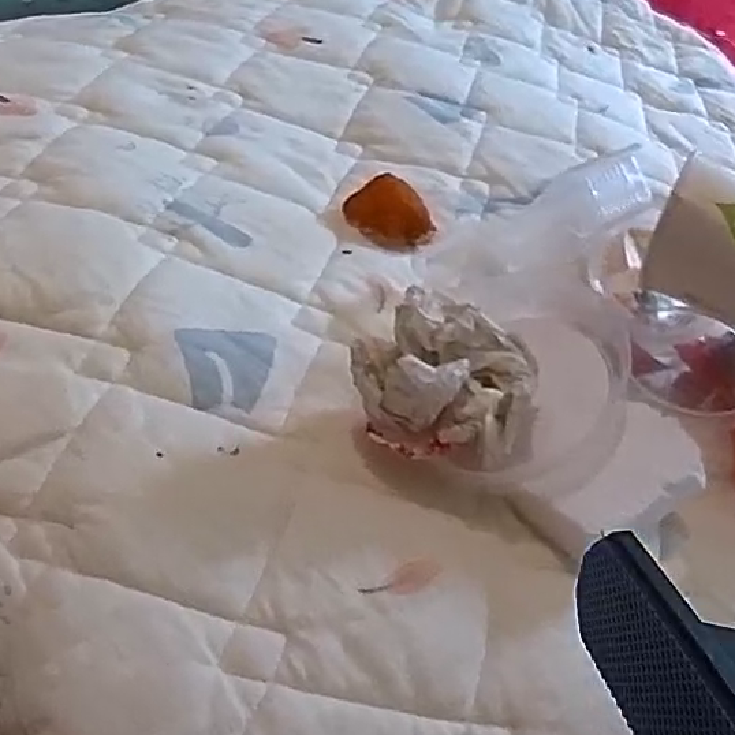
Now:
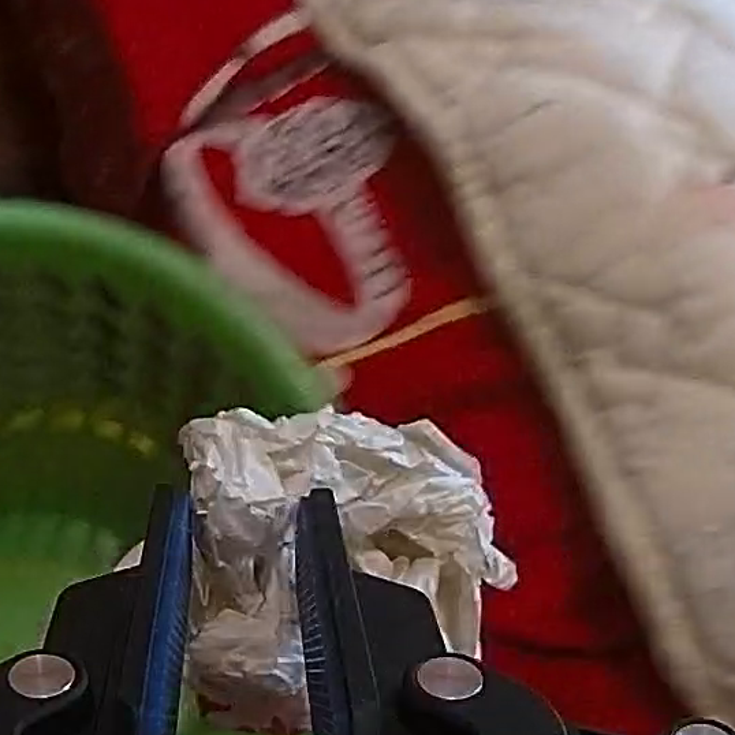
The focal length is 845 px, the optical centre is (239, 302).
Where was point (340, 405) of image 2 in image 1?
out of view
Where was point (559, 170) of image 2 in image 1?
out of view
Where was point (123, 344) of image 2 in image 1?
out of view
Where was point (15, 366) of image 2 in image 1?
out of view
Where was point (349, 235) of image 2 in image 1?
out of view
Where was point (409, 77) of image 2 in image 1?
out of view
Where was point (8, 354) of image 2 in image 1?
out of view
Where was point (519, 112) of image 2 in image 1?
out of view
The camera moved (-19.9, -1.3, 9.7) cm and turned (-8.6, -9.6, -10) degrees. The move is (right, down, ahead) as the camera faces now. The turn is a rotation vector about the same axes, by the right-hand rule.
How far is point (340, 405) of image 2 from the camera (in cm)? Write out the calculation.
In image 1: out of view, so can't triangulate
Estimated depth ≈ 28.5 cm
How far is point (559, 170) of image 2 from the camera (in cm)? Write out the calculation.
In image 1: out of view, so can't triangulate
Estimated depth ≈ 25.2 cm
